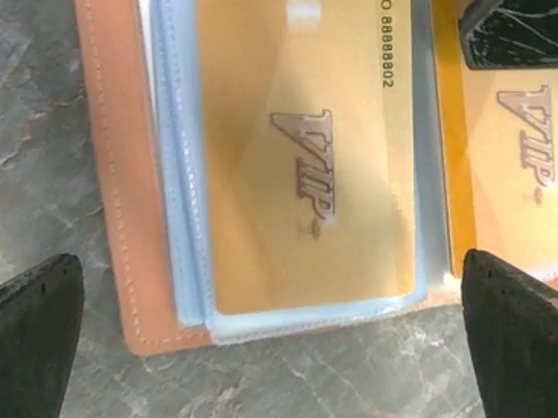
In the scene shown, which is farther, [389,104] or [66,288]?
[389,104]

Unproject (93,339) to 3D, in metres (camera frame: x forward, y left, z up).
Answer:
(0.178, 0.050, -0.035)

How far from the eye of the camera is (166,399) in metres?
0.184

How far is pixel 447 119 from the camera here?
6.83 inches

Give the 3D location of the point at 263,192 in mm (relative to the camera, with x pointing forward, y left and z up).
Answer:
(164, 4, 4)

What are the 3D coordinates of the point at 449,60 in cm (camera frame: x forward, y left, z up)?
(17.1, -4.5, 3.9)

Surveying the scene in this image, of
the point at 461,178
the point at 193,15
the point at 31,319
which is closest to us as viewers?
the point at 31,319

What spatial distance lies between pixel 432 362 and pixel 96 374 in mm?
96

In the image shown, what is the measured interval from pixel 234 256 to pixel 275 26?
57mm

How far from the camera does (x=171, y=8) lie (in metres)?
0.154

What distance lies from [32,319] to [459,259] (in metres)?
0.112

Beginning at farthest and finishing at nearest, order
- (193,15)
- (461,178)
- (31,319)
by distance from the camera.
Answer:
(461,178), (193,15), (31,319)

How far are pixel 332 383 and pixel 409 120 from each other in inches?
3.10

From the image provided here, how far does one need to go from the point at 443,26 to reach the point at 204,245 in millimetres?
84

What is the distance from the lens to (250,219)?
0.540 feet

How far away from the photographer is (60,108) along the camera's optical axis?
0.550 ft

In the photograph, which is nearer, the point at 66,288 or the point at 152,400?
the point at 66,288

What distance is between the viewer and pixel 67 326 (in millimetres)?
138

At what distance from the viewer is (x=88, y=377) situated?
0.180m

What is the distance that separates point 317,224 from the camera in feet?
0.550

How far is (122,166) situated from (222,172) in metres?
0.029

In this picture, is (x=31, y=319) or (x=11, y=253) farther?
(x=11, y=253)

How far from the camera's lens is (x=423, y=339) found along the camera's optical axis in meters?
0.195
